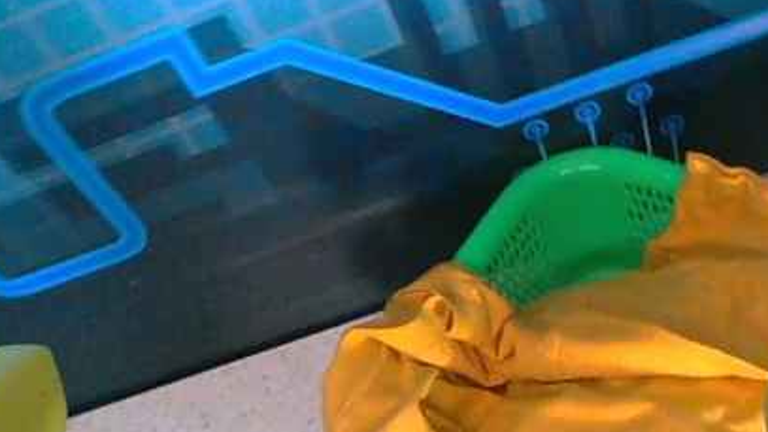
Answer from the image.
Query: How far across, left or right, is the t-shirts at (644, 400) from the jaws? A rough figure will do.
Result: 12 centimeters to the right
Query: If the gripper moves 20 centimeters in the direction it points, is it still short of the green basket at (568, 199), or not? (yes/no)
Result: Yes
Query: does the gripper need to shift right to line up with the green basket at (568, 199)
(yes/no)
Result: Yes
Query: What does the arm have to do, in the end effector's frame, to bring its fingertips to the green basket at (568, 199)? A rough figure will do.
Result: 11 centimeters to the right, then 21 centimeters down, then 36 centimeters forward
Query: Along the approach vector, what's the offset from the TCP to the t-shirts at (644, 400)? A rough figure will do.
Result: 19 centimeters
